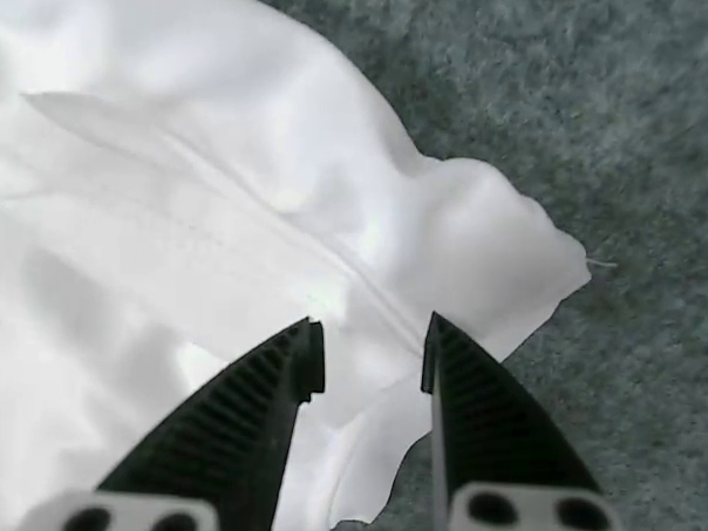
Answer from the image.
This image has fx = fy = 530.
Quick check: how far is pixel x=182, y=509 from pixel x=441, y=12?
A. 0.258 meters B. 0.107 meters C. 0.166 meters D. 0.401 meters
B
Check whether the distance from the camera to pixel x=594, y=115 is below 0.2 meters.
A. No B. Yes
B
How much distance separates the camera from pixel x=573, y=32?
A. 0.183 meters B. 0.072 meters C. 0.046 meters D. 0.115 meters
D
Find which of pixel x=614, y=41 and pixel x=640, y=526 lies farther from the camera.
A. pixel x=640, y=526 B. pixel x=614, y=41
A
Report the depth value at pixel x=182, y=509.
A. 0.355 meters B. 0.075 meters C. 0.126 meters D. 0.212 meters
B
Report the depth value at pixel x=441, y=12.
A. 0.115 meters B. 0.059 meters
A
